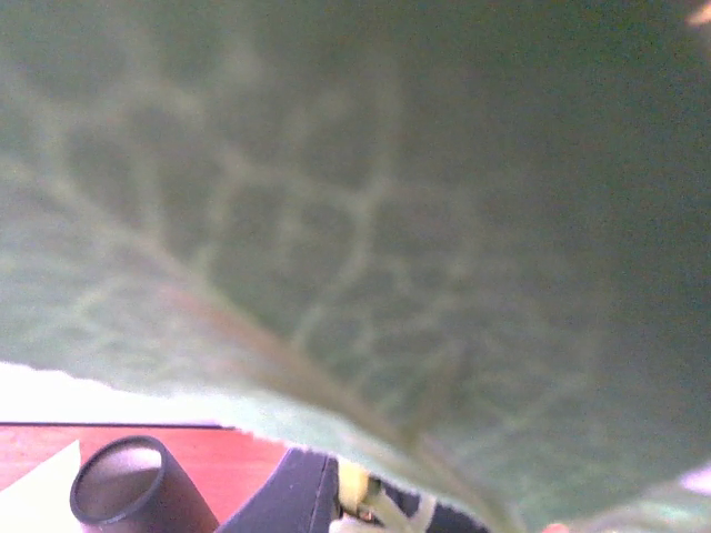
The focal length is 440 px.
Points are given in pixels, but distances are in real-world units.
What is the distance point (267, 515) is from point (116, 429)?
67.5cm

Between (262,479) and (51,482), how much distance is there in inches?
8.89

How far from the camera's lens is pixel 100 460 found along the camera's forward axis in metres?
0.344

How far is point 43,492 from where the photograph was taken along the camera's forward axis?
447 millimetres

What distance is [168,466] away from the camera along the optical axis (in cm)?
33.8

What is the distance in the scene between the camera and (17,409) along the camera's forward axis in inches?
24.05

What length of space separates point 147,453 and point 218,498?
21.3 cm

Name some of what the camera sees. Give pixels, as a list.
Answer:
- green leaf (356, 222)

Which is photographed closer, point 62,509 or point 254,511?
point 254,511

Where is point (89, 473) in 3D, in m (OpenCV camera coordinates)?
(-0.208, 0.163, 0.336)

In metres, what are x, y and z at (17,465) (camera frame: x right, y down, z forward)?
(-0.443, 0.264, 0.564)

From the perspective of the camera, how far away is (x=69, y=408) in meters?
0.606

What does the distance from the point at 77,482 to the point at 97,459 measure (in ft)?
0.069

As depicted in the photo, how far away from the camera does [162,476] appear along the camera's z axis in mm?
328

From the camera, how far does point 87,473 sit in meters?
0.335

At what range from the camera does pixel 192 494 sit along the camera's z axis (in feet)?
1.221
